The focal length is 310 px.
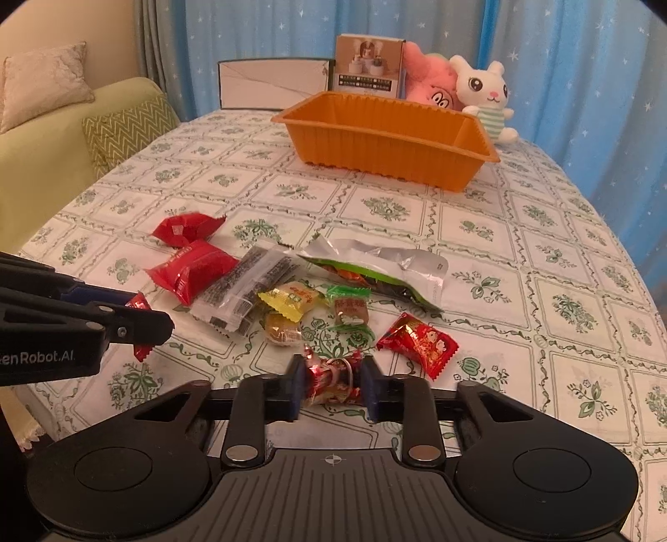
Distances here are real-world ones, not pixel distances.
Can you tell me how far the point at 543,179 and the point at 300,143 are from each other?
0.411 metres

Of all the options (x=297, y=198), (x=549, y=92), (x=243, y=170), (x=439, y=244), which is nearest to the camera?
(x=439, y=244)

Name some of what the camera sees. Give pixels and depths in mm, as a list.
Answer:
- green flowery tablecloth [480,234]: 293 mm
- shiny red sweet [334,377]: 135 mm
- orange plastic tray [388,140]: 314 mm

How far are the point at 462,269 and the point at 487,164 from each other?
0.295m

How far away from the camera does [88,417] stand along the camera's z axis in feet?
0.466

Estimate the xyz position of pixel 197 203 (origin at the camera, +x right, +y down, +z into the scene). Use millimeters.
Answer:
(-150, -94, 317)

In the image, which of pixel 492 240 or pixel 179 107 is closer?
pixel 492 240

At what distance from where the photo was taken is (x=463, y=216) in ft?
1.036

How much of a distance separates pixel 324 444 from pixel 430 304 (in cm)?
11.2

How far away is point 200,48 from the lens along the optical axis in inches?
37.81

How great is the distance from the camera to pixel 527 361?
18.7 centimetres

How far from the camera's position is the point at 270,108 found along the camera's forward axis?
0.602m

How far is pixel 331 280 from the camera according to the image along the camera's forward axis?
0.237 m

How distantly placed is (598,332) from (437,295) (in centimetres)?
16.6

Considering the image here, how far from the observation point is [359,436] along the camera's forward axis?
154mm

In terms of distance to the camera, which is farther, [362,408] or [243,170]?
[243,170]

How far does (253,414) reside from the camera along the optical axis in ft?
0.235

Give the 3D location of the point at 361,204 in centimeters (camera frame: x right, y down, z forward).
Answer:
(3.0, -8.8, 31.9)
